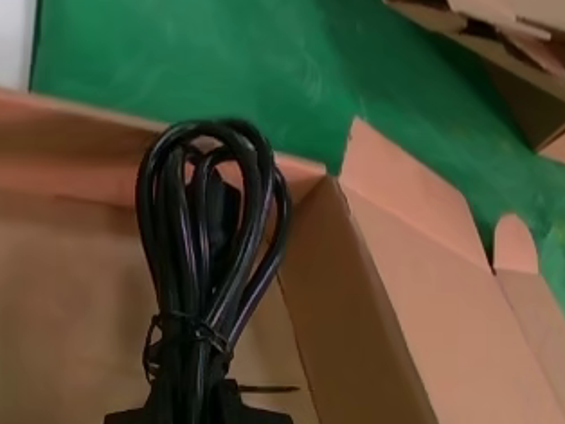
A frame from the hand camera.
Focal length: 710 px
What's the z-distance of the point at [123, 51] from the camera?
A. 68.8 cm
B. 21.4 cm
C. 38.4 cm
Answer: C.
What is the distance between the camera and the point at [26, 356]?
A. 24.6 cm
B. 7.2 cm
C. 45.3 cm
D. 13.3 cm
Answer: A.
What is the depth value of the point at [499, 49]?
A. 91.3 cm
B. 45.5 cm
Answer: B.
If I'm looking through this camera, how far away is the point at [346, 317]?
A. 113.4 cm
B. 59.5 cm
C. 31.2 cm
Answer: C.
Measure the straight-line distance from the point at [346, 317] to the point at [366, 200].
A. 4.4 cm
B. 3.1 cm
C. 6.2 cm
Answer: C.
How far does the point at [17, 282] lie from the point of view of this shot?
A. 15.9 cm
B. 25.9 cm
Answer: B.
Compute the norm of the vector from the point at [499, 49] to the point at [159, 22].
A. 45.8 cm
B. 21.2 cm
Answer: B.
